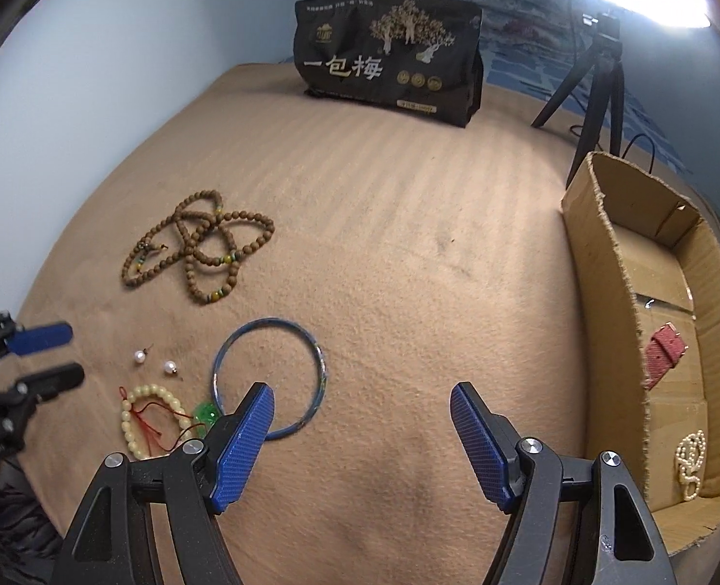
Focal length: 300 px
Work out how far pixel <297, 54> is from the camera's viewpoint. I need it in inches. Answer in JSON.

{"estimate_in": 11.6}

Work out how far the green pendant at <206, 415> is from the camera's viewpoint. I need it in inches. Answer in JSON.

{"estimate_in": 5.7}

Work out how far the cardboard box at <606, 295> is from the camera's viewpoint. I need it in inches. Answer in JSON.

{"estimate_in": 4.8}

